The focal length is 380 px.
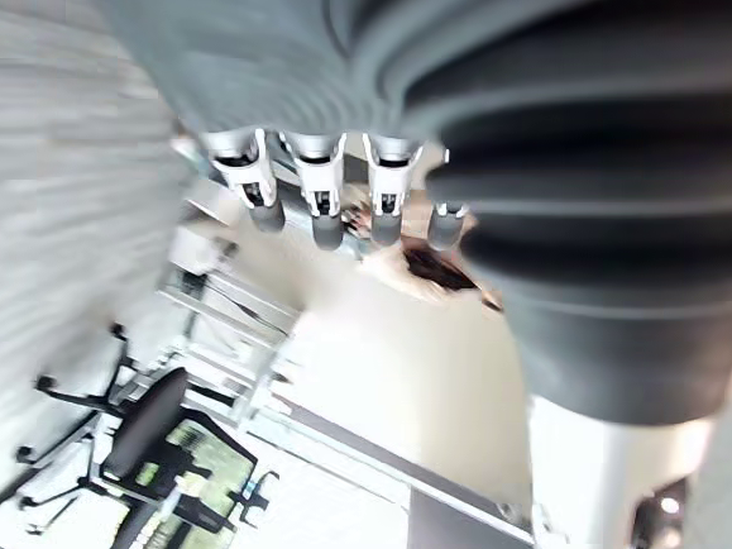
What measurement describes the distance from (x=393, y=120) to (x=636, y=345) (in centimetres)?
6.4

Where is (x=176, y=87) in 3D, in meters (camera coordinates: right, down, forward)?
(-0.037, -0.037, 0.077)

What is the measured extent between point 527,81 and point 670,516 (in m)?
0.089

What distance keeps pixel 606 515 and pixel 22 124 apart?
1132 mm

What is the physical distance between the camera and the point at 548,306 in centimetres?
7.3

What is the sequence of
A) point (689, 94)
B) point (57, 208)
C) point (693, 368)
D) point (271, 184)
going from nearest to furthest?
1. point (689, 94)
2. point (693, 368)
3. point (271, 184)
4. point (57, 208)

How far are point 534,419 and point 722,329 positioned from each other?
0.049 metres

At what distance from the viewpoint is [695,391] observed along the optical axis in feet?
0.245

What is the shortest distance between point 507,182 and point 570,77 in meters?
0.017

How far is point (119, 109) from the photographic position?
3.235 ft

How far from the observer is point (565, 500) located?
0.252ft

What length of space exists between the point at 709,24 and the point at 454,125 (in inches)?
1.25

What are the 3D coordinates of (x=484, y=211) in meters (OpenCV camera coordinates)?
(0.022, -0.011, 0.070)

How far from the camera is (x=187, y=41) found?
0.064 meters

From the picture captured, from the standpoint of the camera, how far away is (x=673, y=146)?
5.1 cm

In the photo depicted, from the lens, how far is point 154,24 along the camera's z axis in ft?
0.197

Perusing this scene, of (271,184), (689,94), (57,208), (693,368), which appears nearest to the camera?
(689,94)

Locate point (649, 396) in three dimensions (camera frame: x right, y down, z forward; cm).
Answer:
(6.0, 2.6, 7.8)

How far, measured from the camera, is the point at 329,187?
0.166 metres

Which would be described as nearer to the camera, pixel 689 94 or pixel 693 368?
pixel 689 94

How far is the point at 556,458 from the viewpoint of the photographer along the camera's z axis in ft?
0.322
